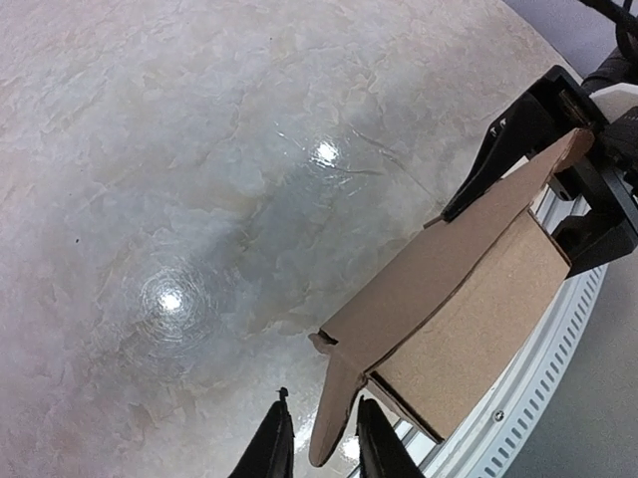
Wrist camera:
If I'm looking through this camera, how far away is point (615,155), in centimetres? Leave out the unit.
13.2
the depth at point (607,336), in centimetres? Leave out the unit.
30.4
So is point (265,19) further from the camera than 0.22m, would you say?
Yes.
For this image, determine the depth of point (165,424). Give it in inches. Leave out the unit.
8.2
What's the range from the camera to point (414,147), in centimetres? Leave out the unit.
30.6
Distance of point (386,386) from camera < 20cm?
Yes.
